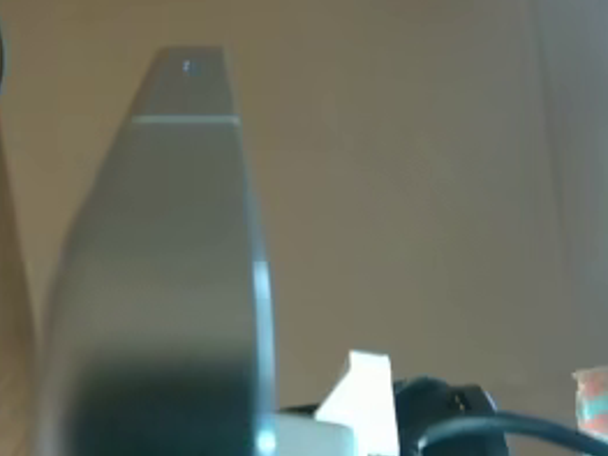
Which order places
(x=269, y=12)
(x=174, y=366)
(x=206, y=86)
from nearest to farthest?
(x=174, y=366) < (x=206, y=86) < (x=269, y=12)

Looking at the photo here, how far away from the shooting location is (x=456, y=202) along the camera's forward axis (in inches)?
35.75

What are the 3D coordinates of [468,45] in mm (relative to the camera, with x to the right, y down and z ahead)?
(183, -208, 885)

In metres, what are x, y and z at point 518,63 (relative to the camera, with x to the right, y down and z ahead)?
(0.240, -0.187, 0.891)

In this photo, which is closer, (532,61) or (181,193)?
(181,193)

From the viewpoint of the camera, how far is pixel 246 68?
87.4cm

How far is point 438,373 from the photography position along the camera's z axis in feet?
3.076

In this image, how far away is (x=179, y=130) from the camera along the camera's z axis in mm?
74

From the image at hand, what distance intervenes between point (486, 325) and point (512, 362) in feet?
0.186

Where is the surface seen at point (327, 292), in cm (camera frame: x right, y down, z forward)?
(2.5, 7.8, 91.3)

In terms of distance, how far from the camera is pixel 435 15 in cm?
87.9

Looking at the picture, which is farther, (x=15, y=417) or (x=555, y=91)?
(x=555, y=91)

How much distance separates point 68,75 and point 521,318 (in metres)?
0.614

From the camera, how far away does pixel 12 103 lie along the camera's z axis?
86.7cm

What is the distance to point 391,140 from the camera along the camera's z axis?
0.893 meters

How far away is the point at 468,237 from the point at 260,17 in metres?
0.354

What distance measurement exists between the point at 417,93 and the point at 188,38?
0.893ft

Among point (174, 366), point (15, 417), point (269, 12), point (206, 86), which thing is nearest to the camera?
point (174, 366)

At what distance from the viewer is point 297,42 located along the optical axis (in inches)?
34.38

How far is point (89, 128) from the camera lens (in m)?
0.875

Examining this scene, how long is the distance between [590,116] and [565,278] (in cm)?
19.0

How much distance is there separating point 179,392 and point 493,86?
889mm

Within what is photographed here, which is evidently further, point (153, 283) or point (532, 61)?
point (532, 61)
